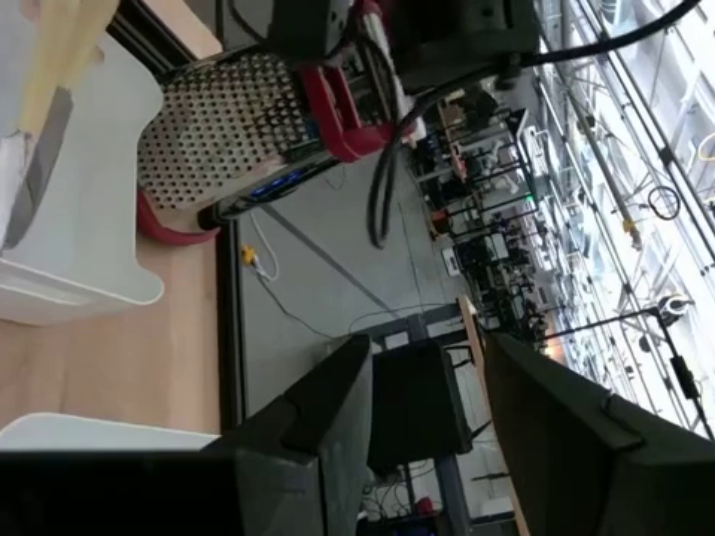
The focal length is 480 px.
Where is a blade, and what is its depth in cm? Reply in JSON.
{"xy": [61, 104], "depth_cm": 30.6}
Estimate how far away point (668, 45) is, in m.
3.870
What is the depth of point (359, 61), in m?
0.400
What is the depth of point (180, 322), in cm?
44.0
